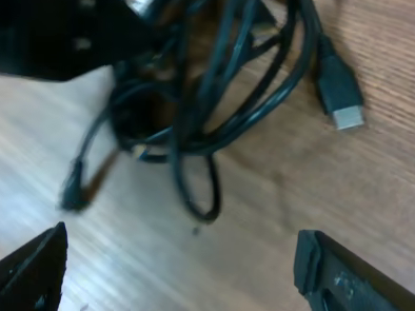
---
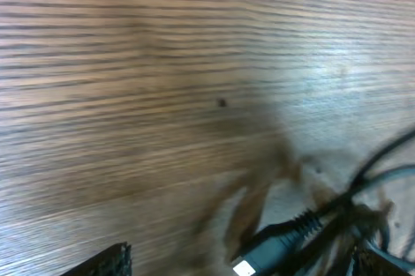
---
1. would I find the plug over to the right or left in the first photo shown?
Right
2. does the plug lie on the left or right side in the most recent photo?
Right
